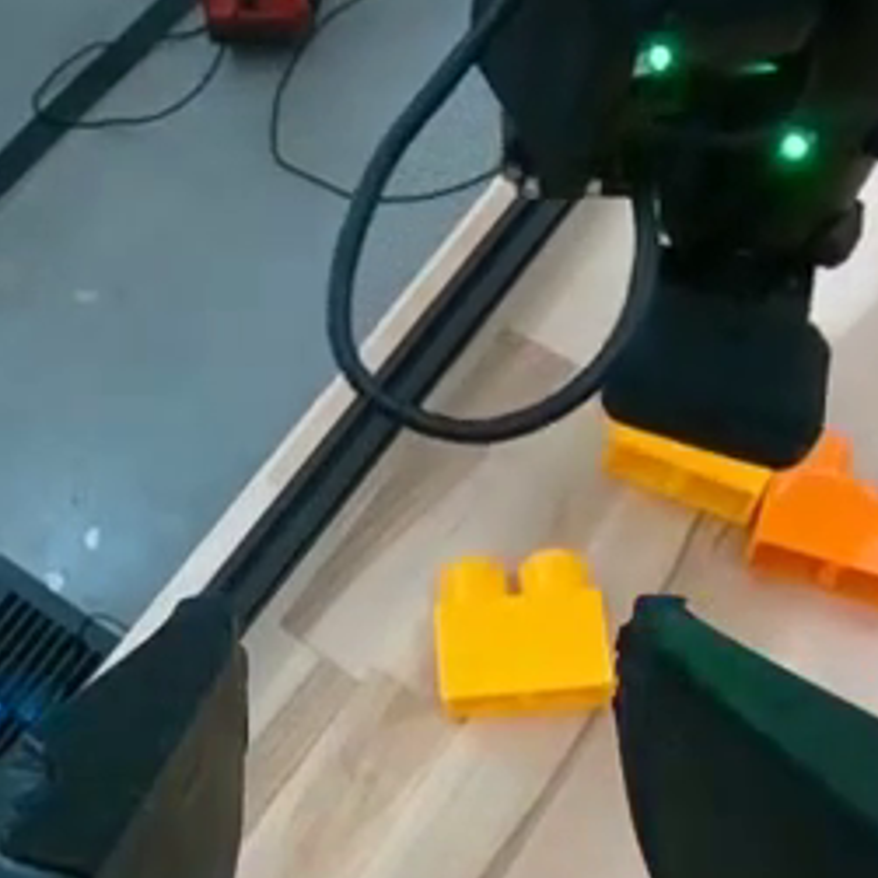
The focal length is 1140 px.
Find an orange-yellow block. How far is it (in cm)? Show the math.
Pixel: (526, 662)
Edges: (434, 642), (605, 626)
Apparent span = √((605 - 434)² + (642 - 626)²) = 172 px
Actual span ≈ 6.4 cm
Distance = focal length · actual span / apparent span = 1140 · 6.4 / 172 = 42.4 cm
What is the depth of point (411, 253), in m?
1.58
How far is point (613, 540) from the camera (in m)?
0.47
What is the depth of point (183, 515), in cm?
145.5
